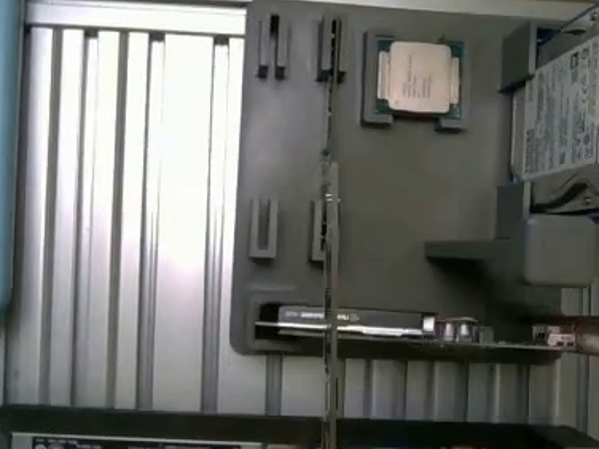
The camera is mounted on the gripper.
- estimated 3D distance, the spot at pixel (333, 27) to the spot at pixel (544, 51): 12.0 centimetres
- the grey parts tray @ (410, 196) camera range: 39.1 centimetres
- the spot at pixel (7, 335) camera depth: 36.5 centimetres
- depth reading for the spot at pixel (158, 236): 38.1 centimetres
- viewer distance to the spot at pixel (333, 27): 37.6 centimetres
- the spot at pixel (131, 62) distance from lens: 38.4 centimetres
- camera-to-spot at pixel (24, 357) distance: 36.5 centimetres
